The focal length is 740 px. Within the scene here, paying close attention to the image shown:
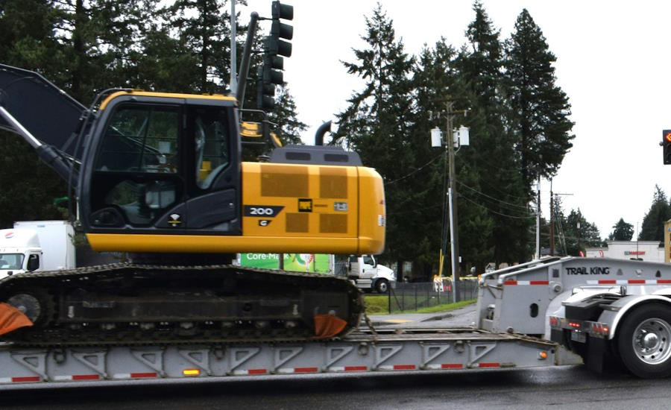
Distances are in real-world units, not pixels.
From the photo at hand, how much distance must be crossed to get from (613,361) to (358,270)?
83.8 ft

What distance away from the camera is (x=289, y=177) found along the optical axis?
8.98 m

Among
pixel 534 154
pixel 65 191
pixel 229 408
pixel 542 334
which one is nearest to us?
pixel 229 408

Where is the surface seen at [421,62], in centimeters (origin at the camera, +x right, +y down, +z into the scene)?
(757, -1256, 6469)

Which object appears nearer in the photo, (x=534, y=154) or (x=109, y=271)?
(x=109, y=271)

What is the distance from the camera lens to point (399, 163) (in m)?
58.9

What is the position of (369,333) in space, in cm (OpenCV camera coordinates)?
(46, 175, 1003)

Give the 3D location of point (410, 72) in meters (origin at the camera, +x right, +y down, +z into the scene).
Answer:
(6.30, -11.12, 61.81)

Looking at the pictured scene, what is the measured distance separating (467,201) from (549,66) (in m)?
24.7

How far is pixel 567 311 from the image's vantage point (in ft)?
33.0

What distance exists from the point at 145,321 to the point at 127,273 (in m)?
0.61

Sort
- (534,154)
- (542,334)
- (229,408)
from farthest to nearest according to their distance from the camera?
1. (534,154)
2. (542,334)
3. (229,408)

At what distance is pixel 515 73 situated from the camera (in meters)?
77.8

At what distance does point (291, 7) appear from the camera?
13.2 m

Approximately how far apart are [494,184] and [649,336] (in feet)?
197

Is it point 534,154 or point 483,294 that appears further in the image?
point 534,154

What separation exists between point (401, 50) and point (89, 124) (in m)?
54.8

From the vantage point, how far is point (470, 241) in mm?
59781

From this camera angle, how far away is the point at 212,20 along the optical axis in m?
46.8

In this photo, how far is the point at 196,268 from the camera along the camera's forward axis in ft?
28.9

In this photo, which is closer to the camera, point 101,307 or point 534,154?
point 101,307

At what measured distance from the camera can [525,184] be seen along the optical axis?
74500 mm

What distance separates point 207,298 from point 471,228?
5213cm
